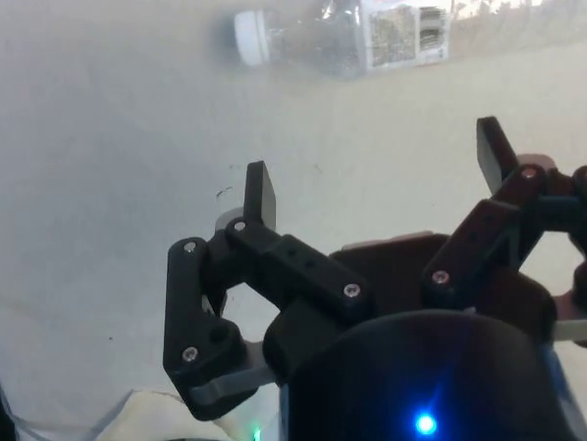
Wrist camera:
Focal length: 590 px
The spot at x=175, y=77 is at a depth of 41.3 cm.
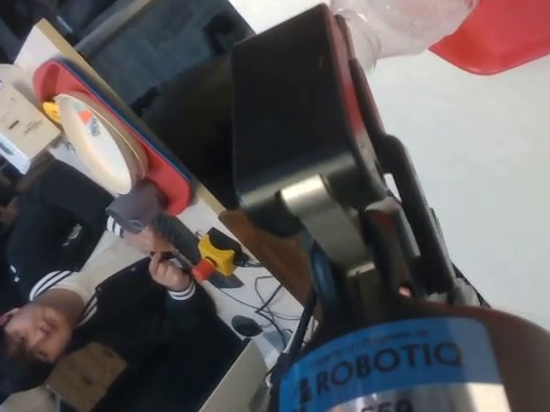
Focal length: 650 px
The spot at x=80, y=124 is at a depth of 133.2 cm.
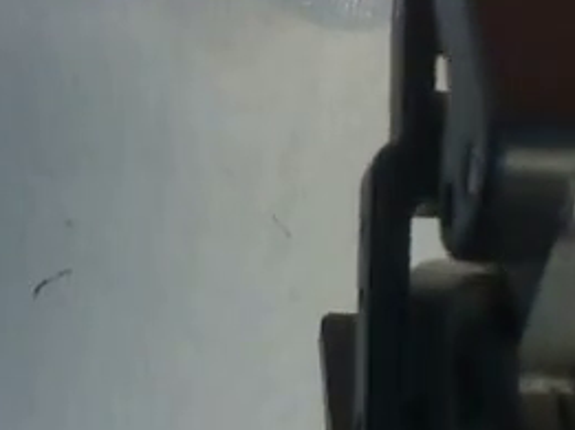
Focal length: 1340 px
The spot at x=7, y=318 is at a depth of 44.2 cm.
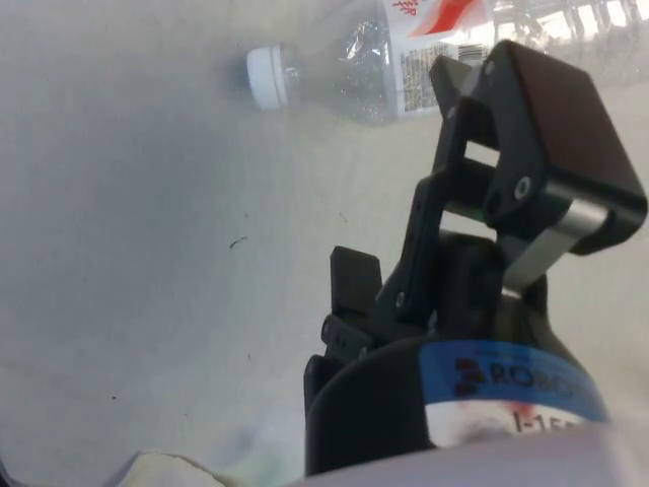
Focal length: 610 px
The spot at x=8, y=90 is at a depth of 35.9 cm.
